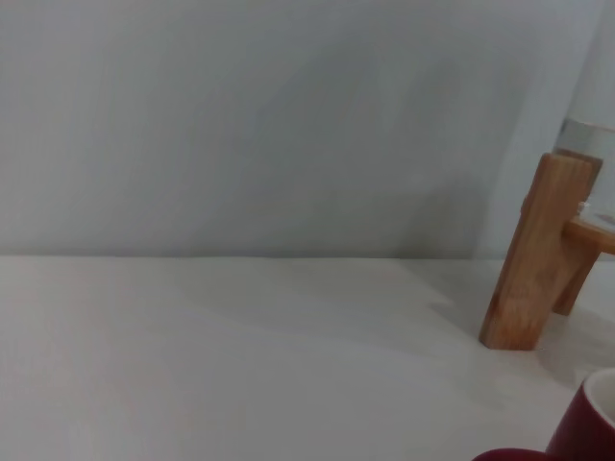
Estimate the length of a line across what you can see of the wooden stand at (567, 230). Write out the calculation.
True size: about 14.2 cm
Opposite edges: (527, 350), (592, 158)
Size in the image = sqrt((592 - 527)^2 + (350 - 158)^2) = 203 px
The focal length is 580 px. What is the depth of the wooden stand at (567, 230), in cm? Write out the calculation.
Distance from the camera = focal length * true size / size in the image = 580 * 14.2 / 203 = 40.6 cm
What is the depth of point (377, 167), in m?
0.525
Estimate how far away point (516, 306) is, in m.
0.411
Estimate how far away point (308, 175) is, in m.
0.494
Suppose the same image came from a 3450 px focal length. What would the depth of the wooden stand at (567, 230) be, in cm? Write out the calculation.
Distance from the camera = focal length * true size / size in the image = 3450 * 14.2 / 203 = 241.3 cm
